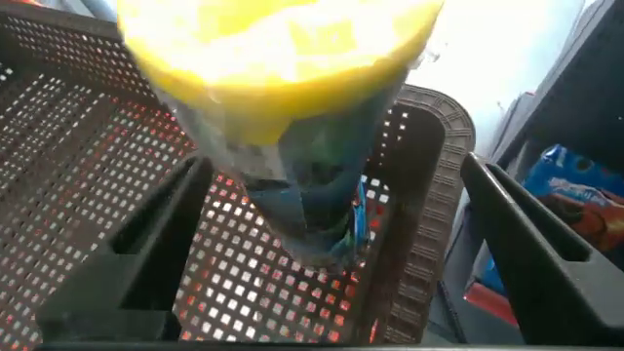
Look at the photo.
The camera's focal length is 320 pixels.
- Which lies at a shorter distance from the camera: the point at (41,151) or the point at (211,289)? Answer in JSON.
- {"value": "point at (211,289)"}
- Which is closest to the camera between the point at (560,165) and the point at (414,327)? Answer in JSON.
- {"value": "point at (414,327)"}
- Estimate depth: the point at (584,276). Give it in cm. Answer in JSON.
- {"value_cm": 7.6}
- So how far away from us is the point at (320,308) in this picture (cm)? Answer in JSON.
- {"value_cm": 24.8}
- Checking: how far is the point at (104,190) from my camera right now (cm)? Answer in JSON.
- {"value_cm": 32.1}
